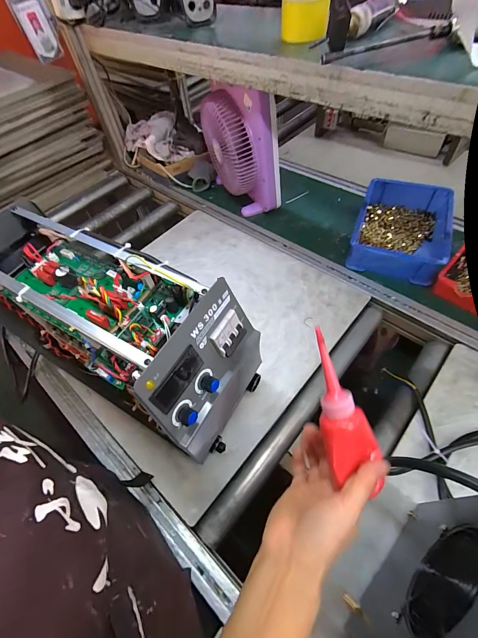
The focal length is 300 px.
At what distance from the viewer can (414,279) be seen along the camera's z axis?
0.713 meters

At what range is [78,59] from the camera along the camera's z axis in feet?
2.890

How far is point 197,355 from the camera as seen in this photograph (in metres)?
0.372

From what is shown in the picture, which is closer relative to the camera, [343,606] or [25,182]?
[343,606]

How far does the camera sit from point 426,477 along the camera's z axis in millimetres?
488

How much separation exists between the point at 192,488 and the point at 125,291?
356mm

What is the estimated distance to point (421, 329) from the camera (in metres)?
0.675

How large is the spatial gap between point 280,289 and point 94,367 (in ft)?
1.634

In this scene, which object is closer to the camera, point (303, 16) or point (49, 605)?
point (49, 605)

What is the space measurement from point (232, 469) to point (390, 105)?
66.2 centimetres

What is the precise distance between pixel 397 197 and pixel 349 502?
85.4 centimetres

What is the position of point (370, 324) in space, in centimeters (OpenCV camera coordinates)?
(30.4, 1.2, 68.3)

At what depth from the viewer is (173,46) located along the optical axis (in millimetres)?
678

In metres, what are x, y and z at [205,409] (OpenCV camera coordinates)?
(-0.047, 0.126, 0.410)

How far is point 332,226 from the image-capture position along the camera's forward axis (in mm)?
871

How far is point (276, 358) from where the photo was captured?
64.2 cm

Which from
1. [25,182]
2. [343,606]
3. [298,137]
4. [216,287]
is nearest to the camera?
[216,287]

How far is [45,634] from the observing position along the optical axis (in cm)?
15.0

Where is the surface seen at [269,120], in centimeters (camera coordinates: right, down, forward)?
(7.0, -45.1, 67.5)

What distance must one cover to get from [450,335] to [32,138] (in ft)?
4.287

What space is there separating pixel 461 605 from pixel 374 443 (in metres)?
0.131

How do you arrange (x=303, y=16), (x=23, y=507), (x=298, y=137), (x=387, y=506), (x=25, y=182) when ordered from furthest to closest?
(x=298, y=137) → (x=25, y=182) → (x=303, y=16) → (x=387, y=506) → (x=23, y=507)

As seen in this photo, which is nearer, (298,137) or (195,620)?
(195,620)
